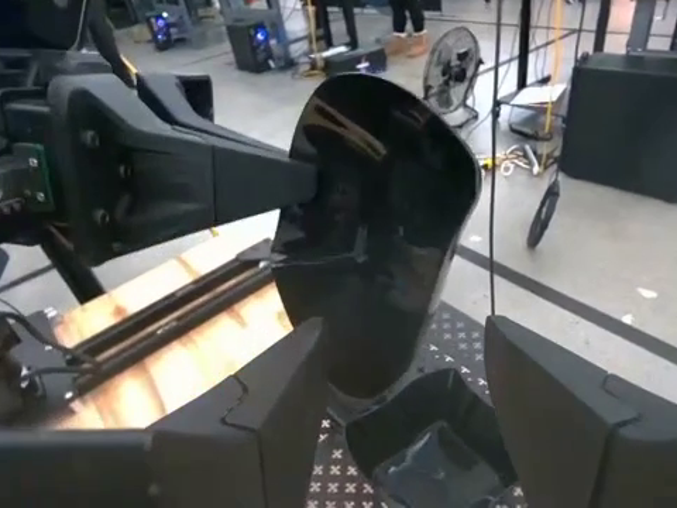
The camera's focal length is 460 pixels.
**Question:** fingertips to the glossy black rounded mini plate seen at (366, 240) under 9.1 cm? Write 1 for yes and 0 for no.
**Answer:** 1

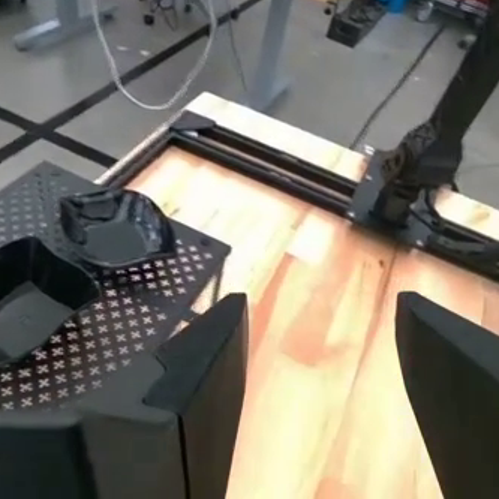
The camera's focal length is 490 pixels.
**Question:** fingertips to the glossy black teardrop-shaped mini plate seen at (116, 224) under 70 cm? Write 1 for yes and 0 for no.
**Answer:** 1

